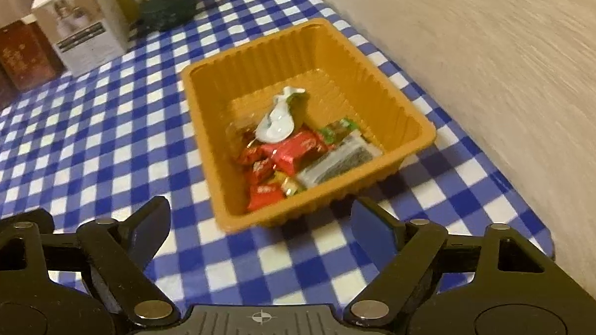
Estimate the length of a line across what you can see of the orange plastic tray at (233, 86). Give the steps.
True span ≈ 20.9 cm
Edge pixels: (201, 157), (391, 83)
Span in the image = √((391 - 201)² + (157 - 83)²) = 204 px
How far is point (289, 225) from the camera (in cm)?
35.1
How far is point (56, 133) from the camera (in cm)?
57.7
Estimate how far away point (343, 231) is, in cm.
33.1
